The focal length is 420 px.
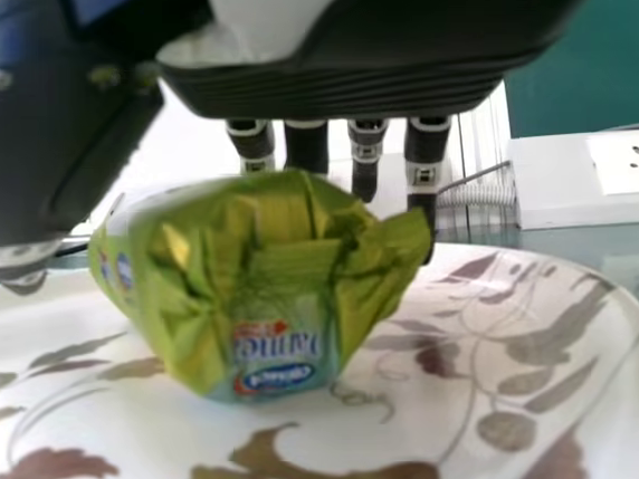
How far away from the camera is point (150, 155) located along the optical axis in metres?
0.636

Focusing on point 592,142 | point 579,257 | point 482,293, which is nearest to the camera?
point 482,293

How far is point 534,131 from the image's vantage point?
1.463 ft

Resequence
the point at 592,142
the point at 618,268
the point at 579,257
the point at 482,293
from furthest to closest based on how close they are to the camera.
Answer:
1. the point at 592,142
2. the point at 579,257
3. the point at 618,268
4. the point at 482,293

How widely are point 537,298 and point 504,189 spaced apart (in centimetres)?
36.1

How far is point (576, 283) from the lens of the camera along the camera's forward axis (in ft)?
0.335

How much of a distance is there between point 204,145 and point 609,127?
1.755 feet

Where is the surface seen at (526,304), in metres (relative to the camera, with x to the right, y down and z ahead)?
(0.061, 0.019, 0.115)

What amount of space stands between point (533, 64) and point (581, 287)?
44.1 centimetres

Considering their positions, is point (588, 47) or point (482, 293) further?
point (588, 47)

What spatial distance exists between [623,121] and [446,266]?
396mm

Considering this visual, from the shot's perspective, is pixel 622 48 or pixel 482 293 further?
pixel 622 48

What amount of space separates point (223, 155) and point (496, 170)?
0.363 metres

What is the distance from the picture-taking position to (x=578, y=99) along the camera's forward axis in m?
0.420

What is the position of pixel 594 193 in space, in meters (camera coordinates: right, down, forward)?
(0.261, -0.042, 0.349)

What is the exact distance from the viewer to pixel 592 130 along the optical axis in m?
0.418

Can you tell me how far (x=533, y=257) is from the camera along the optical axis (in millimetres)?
140

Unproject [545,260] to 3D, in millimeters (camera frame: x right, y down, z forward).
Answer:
(77, 8, 131)

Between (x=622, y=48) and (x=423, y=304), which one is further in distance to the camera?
(x=622, y=48)

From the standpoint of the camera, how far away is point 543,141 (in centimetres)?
42.2

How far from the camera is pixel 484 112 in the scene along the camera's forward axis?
467 mm

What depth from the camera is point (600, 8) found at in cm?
39.0

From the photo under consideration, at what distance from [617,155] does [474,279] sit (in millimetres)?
334
